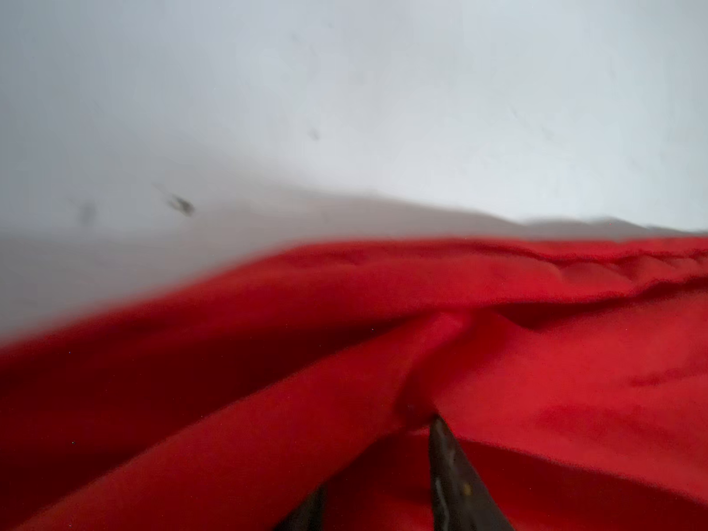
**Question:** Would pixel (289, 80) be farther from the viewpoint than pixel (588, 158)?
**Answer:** nope

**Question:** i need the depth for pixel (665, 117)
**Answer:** approximately 0.166 m

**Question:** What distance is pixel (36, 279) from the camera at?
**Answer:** approximately 0.089 m

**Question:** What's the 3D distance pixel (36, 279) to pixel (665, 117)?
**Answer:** approximately 0.300 m

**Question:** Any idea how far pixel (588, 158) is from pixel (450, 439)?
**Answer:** approximately 0.149 m

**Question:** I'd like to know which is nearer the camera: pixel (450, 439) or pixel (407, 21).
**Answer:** pixel (450, 439)

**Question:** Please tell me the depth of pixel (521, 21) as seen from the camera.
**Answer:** approximately 0.143 m

